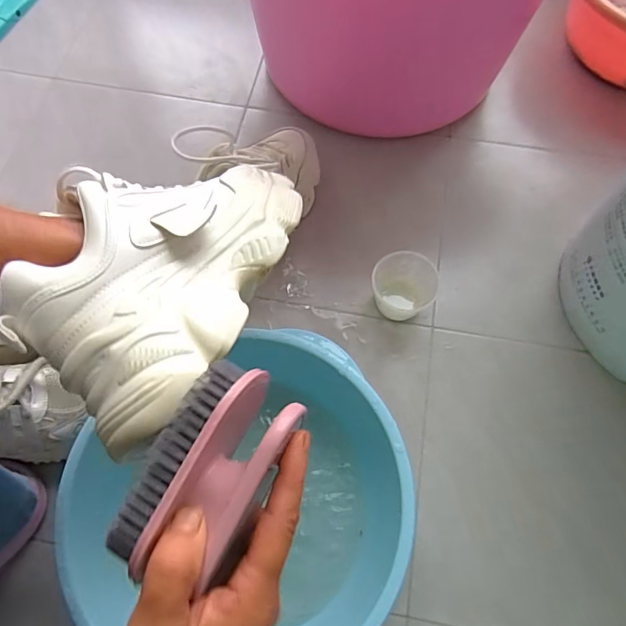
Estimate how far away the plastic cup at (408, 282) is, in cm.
55.1
